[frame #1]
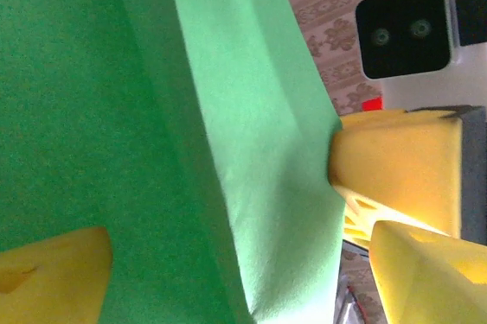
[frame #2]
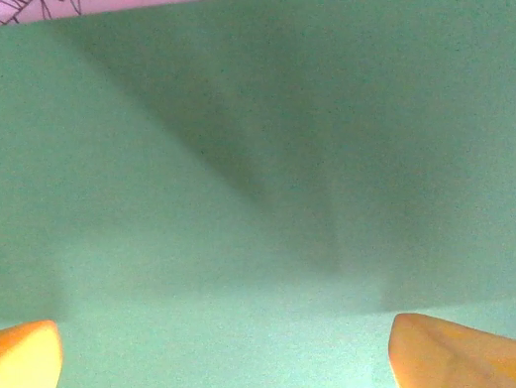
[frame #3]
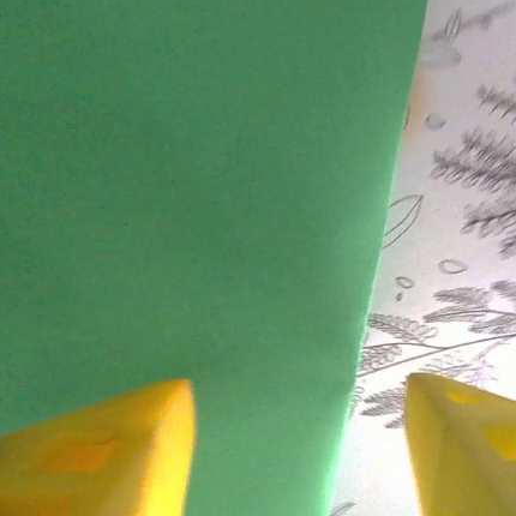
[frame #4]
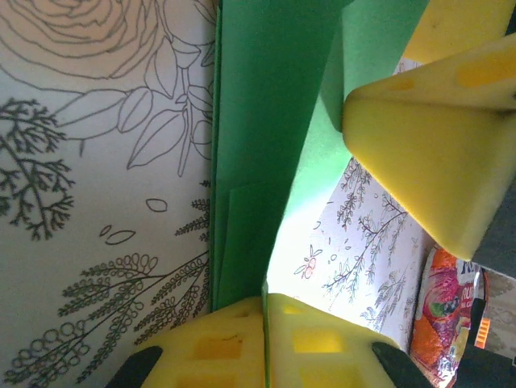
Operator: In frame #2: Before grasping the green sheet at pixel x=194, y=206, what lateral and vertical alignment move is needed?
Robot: 0.7 cm left; 2.9 cm up
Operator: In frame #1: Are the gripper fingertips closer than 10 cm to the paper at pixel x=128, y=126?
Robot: Yep
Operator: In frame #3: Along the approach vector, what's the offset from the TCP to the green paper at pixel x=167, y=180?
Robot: 3.2 cm
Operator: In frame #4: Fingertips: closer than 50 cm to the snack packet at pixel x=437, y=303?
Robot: Yep
